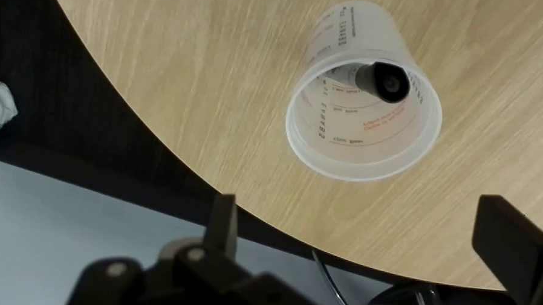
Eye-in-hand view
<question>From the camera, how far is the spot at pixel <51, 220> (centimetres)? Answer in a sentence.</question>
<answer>The camera is separated from the spot at pixel <51, 220> by 127.6 cm.</answer>
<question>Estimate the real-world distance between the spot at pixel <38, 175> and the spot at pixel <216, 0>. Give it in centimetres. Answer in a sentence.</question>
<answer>The Euclidean distance from the spot at pixel <38, 175> to the spot at pixel <216, 0> measures 128.5 cm.</answer>
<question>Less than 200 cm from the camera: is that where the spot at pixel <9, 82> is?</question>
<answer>yes</answer>
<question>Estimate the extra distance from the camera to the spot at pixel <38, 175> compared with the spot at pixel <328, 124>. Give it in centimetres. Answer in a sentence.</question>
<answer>Behind the spot at pixel <328, 124>, at a greater camera distance, sits the spot at pixel <38, 175>, by 107.6 cm.</answer>
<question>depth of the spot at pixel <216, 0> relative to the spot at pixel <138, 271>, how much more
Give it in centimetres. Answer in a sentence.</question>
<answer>How much farther the spot at pixel <216, 0> is than the spot at pixel <138, 271> from the camera: 23.2 cm.</answer>
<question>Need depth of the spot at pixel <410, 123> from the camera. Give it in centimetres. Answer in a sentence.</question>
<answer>Along the camera's viewing axis, the spot at pixel <410, 123> is 29.2 cm out.</answer>
